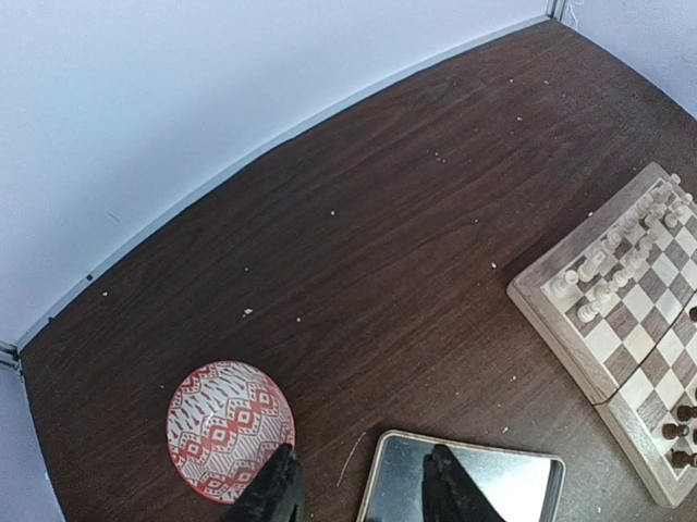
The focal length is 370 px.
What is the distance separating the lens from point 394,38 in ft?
1.474

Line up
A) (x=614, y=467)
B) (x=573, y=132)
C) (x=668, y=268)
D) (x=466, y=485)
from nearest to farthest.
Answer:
(x=466, y=485), (x=614, y=467), (x=668, y=268), (x=573, y=132)

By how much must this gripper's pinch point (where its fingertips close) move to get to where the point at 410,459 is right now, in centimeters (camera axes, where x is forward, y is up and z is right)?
(19.2, -10.9, 4.3)

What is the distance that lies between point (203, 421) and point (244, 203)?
0.250m

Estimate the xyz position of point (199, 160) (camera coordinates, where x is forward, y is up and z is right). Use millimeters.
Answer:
(424, 141, -201)

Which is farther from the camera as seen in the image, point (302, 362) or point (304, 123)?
point (304, 123)

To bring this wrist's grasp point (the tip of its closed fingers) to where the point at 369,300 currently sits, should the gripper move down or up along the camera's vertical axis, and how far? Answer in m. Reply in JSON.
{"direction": "up", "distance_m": 0.025}

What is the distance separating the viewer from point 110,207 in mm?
383

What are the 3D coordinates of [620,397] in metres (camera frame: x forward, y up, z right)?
(0.257, -0.113, 0.234)

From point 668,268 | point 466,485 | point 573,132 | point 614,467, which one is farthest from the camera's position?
point 573,132

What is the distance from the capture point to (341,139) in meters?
0.443

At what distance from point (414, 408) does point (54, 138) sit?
0.448 m

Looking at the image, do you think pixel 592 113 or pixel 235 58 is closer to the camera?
pixel 235 58

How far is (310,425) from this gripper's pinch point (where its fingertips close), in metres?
0.237

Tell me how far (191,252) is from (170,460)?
234 mm

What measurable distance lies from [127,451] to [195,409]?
0.126 m

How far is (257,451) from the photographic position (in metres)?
0.295

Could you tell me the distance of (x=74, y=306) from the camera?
0.394 m

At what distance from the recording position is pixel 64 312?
0.392 m

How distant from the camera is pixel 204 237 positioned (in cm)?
40.7

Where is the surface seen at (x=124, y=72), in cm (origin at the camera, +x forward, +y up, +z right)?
(28.0, 20.0, -23.4)

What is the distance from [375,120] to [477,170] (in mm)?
150

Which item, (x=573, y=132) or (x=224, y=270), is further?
(x=573, y=132)

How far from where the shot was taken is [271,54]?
37.0 cm

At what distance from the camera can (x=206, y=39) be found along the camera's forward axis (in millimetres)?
309

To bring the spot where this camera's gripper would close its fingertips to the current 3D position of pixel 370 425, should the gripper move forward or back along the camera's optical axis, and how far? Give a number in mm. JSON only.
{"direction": "forward", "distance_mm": 211}

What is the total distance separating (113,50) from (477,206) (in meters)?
0.411
